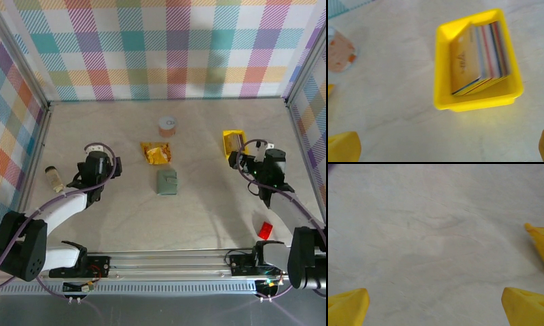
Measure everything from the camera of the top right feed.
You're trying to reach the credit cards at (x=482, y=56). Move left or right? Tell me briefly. Right, no doubt.
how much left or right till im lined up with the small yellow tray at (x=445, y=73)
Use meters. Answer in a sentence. It comes to 0.003 meters to the left.
